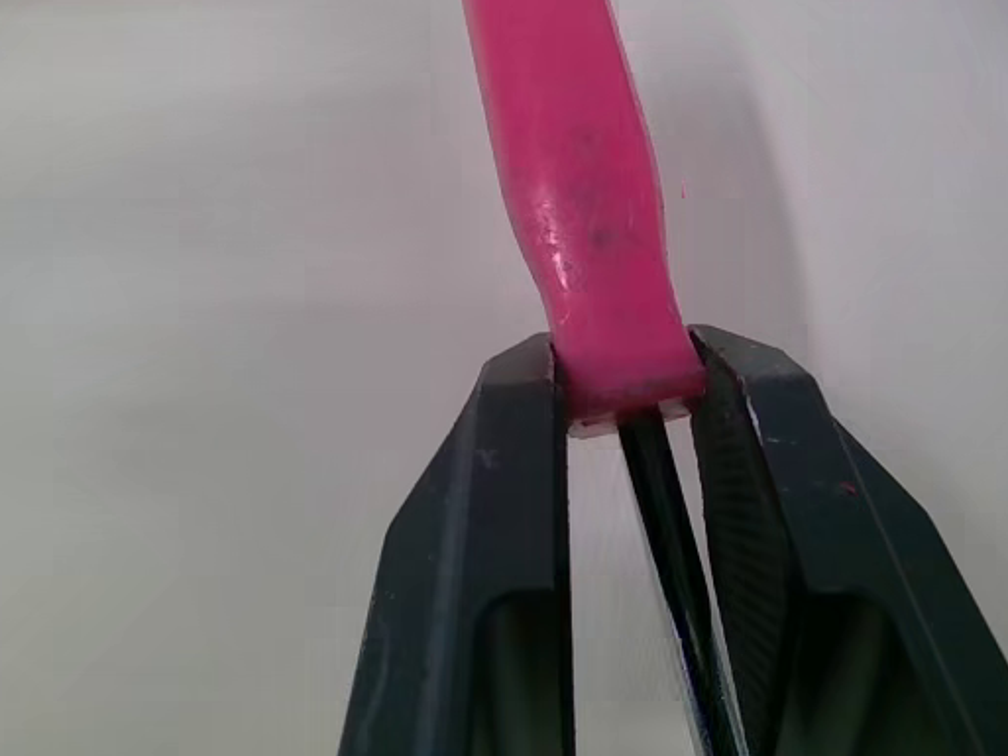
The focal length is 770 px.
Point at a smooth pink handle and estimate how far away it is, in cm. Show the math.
Pixel: (576, 163)
Edges: (494, 150), (641, 113)
Size in pixels = √((641 - 494)² + (150 - 113)²) = 152 px
True size ≈ 1.9 cm
Distance from the camera = focal length × true size / size in pixels = 770 × 1.9 / 152 = 9.6 cm
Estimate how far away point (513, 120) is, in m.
0.098
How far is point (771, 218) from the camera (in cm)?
14.7
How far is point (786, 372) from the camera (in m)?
0.079
